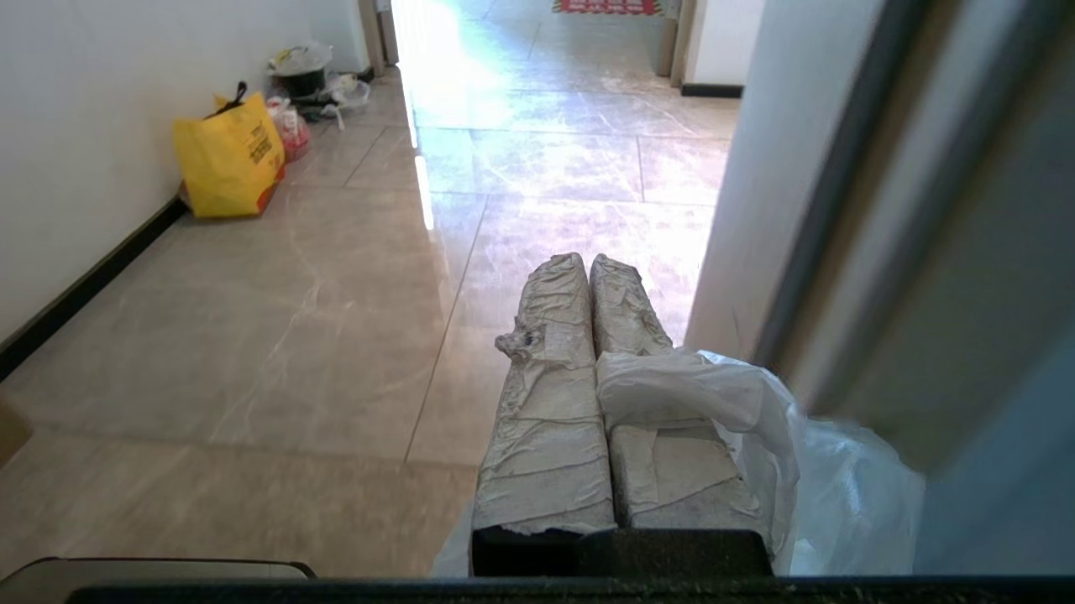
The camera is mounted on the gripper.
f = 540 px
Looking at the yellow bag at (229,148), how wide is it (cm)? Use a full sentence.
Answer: The yellow bag at (229,148) is approximately 25.4 cm in width.
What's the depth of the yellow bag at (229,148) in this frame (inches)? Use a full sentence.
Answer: The distance between the lens and the yellow bag at (229,148) is 50.7 in.
